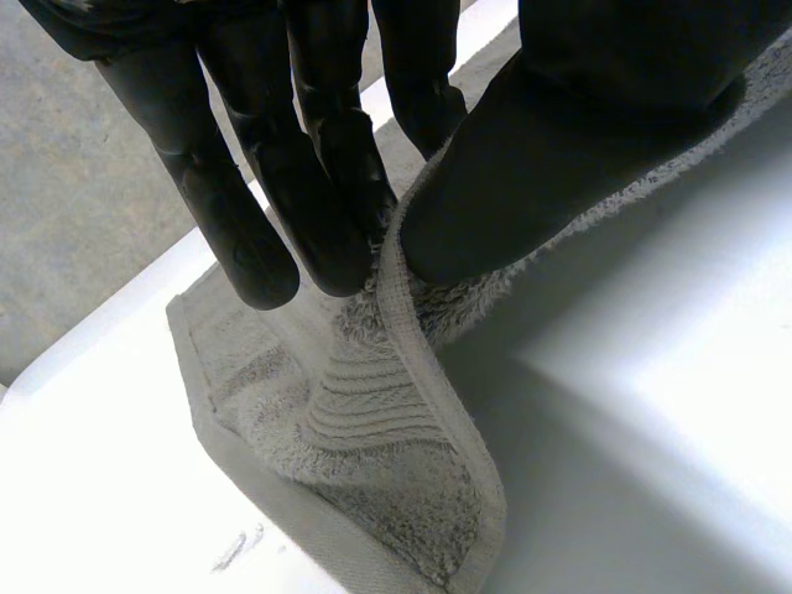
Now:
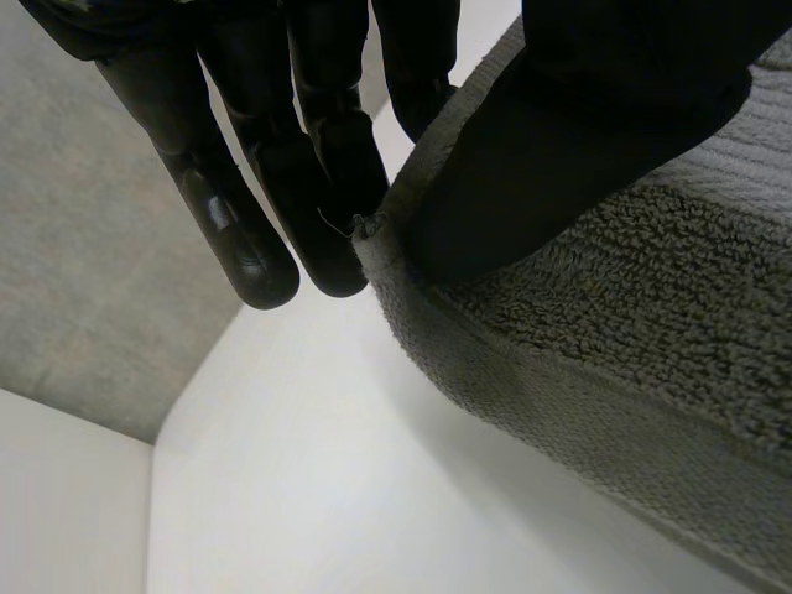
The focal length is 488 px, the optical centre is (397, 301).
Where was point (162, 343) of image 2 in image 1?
[43, 297]
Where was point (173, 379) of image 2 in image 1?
[45, 332]
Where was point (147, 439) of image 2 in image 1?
[4, 382]
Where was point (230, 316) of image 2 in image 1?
[117, 288]
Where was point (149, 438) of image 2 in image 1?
[6, 381]
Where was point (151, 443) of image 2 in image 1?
[7, 385]
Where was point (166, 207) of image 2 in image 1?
[79, 181]
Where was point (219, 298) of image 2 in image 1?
[106, 269]
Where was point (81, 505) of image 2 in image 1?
out of view
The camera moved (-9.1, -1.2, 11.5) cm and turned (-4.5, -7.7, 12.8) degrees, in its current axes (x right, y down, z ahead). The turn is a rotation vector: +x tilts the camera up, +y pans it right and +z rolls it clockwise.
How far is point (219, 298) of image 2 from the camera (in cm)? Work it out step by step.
Same point in image 1: (106, 269)
Lens distortion: small
Without the rotation = (106, 269) rotated by (4.5, 7.7, -12.8) degrees = (184, 288)
Parallax in x = 184 - 219 = -35 px
Pixels from centre = 184 - 397 = -213 px
Depth = (focal length * move right - pixels from centre * move ahead) / parallax = (488 * (-9.1) - (-213) * 11.5) / (-35) = (-4440.8 - (-2449.5)) / (-35) = -1991.3 / (-35) = 56.9 cm
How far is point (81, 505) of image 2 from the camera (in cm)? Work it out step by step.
Same point in image 1: out of view, so can't triangulate
Depth ≈ 42.6 cm
